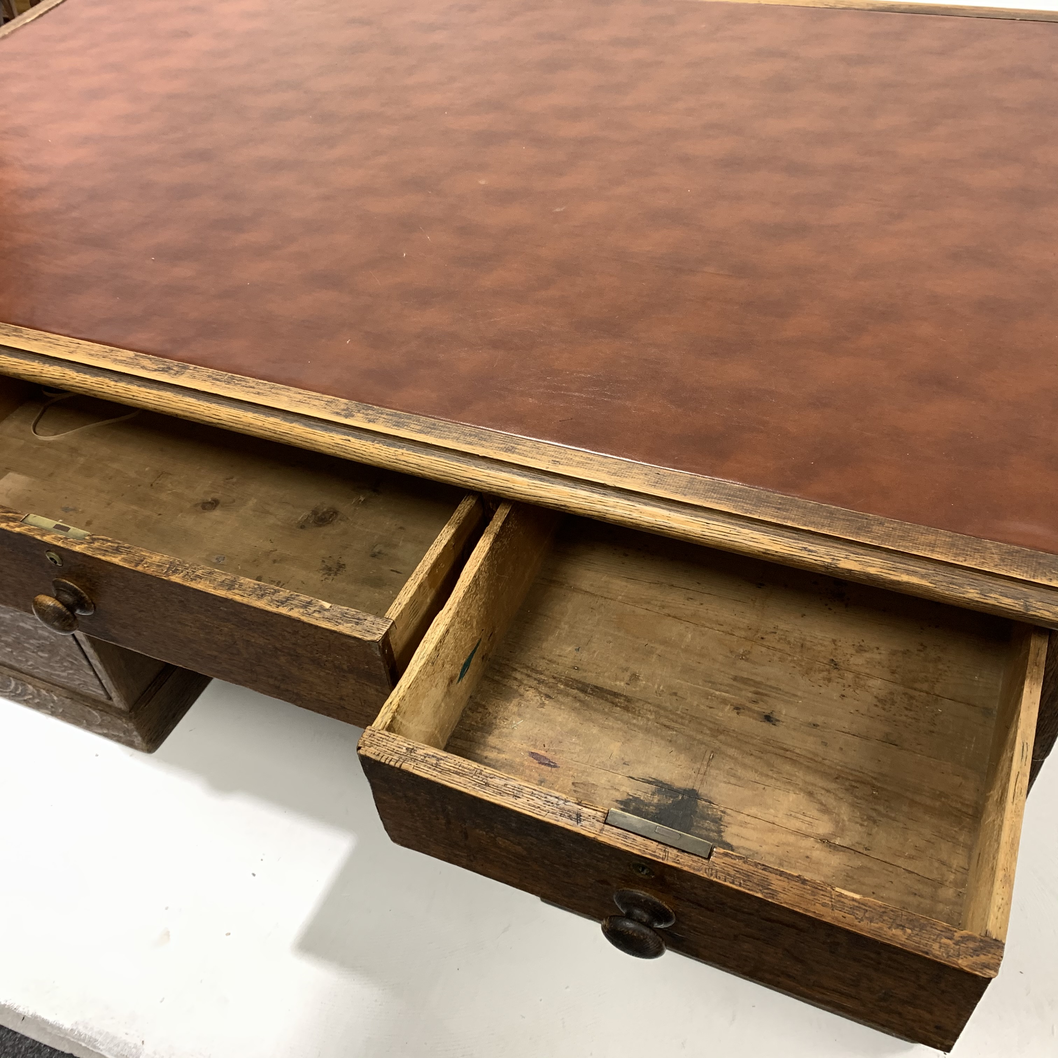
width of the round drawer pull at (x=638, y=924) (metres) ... 0.042
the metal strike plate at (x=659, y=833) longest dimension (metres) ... 0.063
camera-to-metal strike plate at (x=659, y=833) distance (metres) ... 0.864
